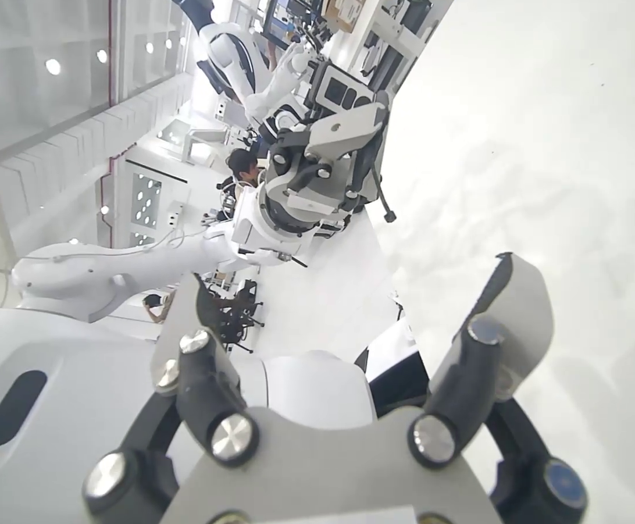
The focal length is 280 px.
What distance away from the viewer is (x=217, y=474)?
0.057 meters

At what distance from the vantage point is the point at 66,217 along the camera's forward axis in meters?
4.733

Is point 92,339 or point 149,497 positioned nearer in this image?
point 149,497

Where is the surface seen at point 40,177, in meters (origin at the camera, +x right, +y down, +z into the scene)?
(-3.723, -1.155, 3.897)

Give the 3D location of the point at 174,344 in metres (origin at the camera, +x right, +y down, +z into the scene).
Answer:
(-0.045, 0.026, 0.090)

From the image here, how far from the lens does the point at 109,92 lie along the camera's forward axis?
184.26 inches

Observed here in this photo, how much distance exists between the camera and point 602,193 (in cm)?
16.9

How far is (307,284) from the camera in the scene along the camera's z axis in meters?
2.715

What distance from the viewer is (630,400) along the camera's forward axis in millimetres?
133

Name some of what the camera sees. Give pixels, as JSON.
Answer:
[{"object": "zip tie", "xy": [381, 196]}]

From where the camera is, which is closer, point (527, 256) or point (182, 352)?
point (182, 352)

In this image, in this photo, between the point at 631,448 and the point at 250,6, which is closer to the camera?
the point at 631,448

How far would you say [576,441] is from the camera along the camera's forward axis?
0.150 metres

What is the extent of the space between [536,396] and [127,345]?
1.562 ft

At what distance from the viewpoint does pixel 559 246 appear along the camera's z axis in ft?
0.611

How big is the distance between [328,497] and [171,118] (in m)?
6.632

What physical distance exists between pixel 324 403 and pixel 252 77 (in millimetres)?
1605

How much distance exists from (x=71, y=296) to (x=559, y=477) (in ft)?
1.913
